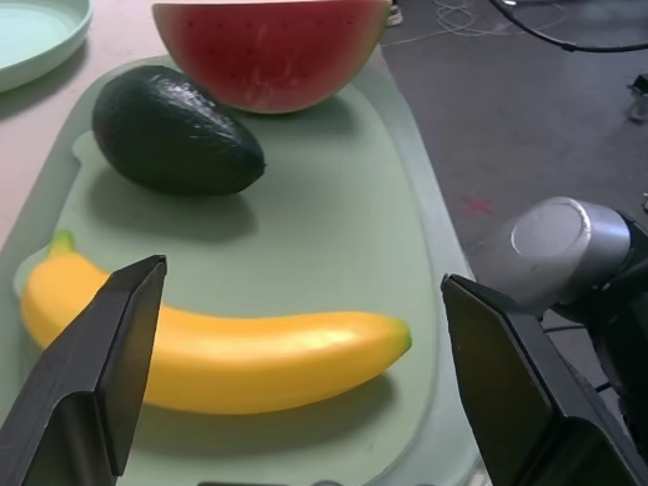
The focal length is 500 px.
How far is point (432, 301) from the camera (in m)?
0.211
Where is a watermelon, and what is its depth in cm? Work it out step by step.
Location: (267, 58)
Endpoints: (175, 59), (370, 54)
Size in pixels = √((370 − 175)² + (59 − 54)²) = 195 px
True size ≈ 10.8 cm
Distance = focal length × true size ÷ size in pixels = 500 × 10.8 ÷ 195 = 27.7 cm
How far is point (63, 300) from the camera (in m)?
0.175
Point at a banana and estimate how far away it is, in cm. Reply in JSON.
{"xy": [231, 366], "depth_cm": 15.6}
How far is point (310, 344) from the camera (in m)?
0.161
